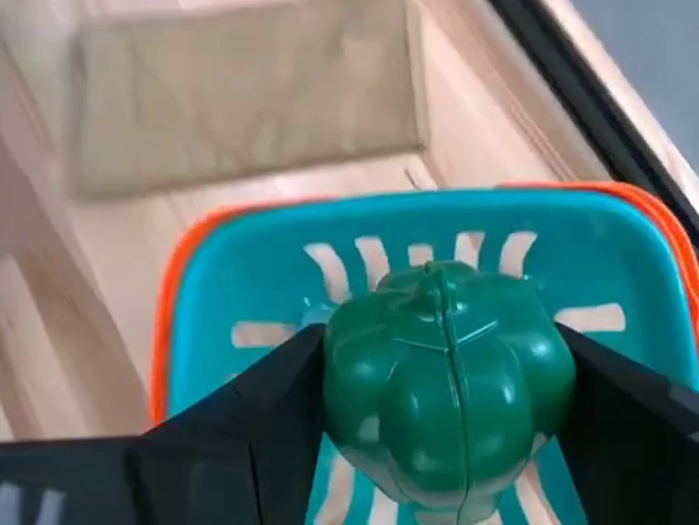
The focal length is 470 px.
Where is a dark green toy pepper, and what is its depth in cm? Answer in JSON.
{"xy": [450, 379], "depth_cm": 7.7}
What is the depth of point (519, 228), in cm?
22.0
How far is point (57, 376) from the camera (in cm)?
29.4
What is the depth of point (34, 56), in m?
0.331
